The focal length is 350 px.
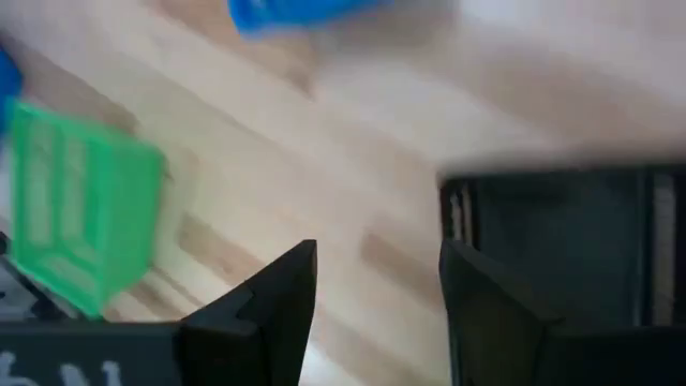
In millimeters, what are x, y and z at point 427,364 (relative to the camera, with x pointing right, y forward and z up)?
(62, 258, -127)

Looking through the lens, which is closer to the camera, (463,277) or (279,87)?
(463,277)

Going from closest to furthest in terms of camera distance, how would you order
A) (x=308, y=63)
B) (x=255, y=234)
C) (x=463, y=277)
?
(x=463, y=277)
(x=308, y=63)
(x=255, y=234)

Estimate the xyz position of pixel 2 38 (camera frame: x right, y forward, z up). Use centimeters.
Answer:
(-37.3, 37.6, 17.1)

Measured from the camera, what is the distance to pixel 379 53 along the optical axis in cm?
23.0

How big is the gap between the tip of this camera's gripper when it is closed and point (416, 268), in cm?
14.9

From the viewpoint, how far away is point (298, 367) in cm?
8.1

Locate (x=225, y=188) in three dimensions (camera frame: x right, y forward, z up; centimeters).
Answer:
(-10.2, 29.8, 0.5)

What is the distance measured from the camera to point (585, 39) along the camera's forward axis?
18.8cm

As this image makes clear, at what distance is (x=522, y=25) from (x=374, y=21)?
9.0cm

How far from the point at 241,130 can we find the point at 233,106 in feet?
0.07

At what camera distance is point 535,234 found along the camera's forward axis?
213mm

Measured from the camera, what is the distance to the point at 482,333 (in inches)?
3.10

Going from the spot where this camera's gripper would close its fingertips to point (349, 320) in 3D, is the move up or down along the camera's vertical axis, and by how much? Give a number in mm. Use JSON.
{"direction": "down", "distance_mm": 82}

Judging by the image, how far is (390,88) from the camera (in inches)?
9.13

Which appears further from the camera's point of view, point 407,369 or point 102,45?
point 102,45

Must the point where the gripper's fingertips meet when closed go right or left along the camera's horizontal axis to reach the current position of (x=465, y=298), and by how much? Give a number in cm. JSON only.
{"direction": "right", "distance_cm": 2.0}

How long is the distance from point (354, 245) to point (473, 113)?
0.12m

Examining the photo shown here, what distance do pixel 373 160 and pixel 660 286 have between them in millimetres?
181

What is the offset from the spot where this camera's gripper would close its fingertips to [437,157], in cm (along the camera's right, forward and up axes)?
(5.2, 12.0, 4.3)

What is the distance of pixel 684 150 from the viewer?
0.18 meters

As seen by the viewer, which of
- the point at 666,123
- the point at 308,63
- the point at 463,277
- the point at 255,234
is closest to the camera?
the point at 463,277

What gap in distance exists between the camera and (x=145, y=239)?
32.9 centimetres

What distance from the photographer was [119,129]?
13.13 inches

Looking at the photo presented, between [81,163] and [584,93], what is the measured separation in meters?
0.41

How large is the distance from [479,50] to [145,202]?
296mm

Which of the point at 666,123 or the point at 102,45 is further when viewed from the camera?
the point at 102,45
